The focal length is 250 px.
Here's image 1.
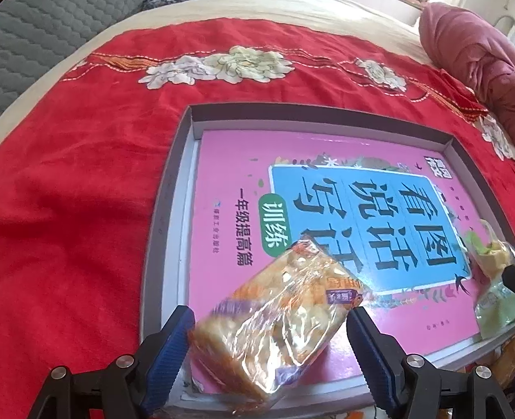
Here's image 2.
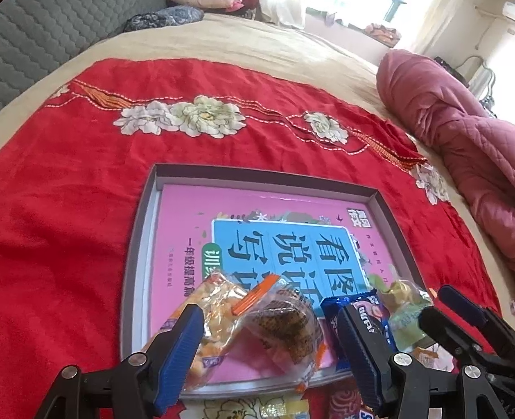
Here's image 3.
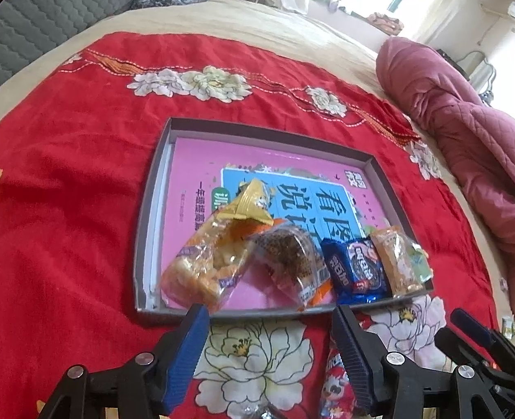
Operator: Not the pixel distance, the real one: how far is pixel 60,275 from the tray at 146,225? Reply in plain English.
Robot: The tray at 146,225 lies at a distance from pixel 60,275 of about 8.6 cm.
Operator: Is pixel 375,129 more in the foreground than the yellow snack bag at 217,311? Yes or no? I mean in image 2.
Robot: no
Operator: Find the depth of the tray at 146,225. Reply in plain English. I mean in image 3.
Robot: In camera coordinates, the tray at 146,225 has a depth of 19.6 cm.
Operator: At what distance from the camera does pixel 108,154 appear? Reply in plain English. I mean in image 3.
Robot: The camera depth at pixel 108,154 is 23.8 cm.
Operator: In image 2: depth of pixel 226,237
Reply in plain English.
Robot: The distance from the camera to pixel 226,237 is 25.3 cm.
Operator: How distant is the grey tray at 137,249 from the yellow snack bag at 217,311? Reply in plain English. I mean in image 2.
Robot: The straight-line distance between the yellow snack bag at 217,311 and the grey tray at 137,249 is 9.1 cm.
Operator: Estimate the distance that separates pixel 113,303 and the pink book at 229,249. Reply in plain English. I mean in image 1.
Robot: The 3D distance between pixel 113,303 and the pink book at 229,249 comes to 8.2 cm.
